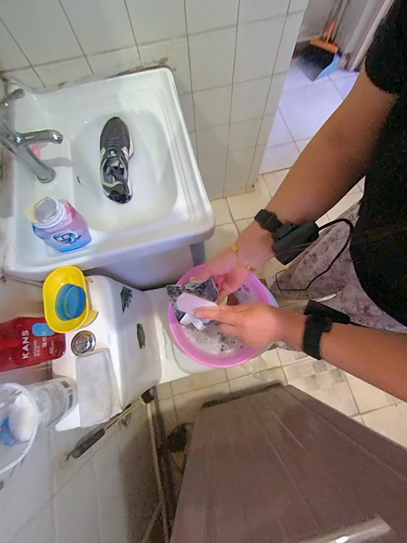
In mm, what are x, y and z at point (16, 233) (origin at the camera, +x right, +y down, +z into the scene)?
(-461, -94, 509)

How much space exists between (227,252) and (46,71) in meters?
0.865

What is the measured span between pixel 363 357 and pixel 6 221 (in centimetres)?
75.7

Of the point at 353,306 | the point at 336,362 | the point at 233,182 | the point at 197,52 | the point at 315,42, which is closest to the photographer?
the point at 336,362

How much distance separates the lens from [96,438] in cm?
58.5

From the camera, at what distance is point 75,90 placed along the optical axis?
689 millimetres

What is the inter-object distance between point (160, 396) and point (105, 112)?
4.281 ft

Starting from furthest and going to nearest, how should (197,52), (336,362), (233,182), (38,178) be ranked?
1. (233,182)
2. (197,52)
3. (38,178)
4. (336,362)

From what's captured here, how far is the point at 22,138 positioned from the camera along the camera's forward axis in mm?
507

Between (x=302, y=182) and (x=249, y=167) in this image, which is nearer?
(x=302, y=182)

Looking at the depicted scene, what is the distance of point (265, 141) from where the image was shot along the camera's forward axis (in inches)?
42.22

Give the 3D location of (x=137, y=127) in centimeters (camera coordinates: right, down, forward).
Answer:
(-23.5, -50.9, 73.4)

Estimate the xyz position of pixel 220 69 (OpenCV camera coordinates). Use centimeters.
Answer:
(5.9, -72.1, 74.1)

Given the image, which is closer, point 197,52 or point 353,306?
point 353,306

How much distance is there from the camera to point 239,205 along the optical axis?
148.4 centimetres

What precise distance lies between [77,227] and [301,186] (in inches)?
19.40

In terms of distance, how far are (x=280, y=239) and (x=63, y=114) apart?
0.851m

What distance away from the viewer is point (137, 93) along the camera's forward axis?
0.692 meters

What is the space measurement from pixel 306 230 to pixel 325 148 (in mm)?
116

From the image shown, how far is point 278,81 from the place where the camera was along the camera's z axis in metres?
0.821

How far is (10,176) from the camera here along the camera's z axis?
0.570 metres

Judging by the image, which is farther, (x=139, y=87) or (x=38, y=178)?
(x=139, y=87)

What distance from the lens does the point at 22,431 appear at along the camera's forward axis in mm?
380
